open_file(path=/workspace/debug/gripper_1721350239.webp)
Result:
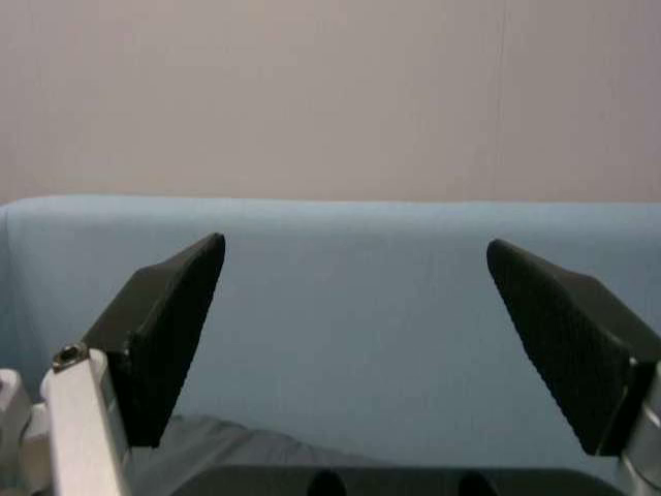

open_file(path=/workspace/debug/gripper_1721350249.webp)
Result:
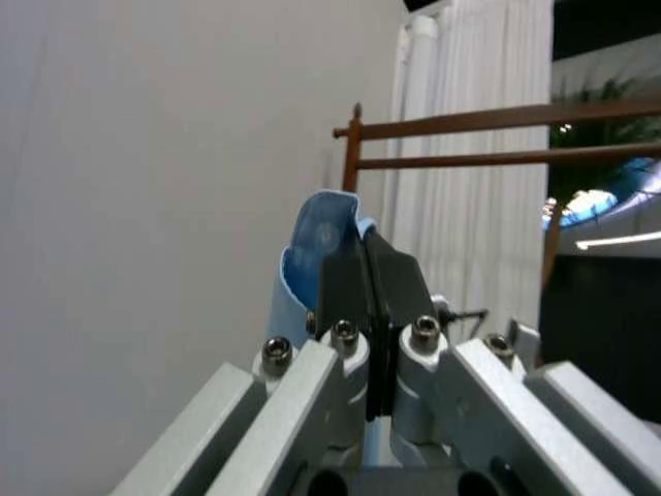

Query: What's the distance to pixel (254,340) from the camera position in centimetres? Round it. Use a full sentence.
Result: The camera depth at pixel (254,340) is 96 centimeters.
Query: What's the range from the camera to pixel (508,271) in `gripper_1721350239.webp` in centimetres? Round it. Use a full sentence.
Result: From where the picture was taken, pixel (508,271) in `gripper_1721350239.webp` is about 11 centimeters away.
